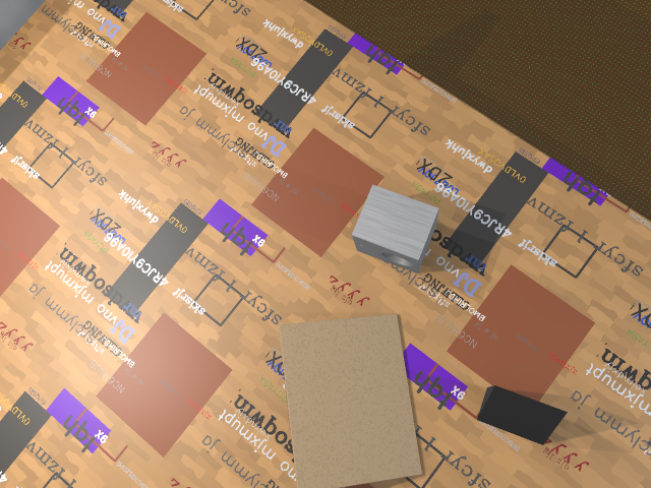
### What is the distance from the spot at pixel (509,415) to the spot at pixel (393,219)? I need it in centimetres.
22.7

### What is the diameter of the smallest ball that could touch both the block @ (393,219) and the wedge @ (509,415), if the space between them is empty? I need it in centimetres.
14.0

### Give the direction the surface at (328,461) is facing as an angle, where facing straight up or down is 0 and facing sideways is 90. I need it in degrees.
20

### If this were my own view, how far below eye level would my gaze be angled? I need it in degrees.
75

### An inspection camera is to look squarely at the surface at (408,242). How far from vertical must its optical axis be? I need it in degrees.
0

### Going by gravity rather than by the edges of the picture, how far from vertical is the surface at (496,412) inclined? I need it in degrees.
28

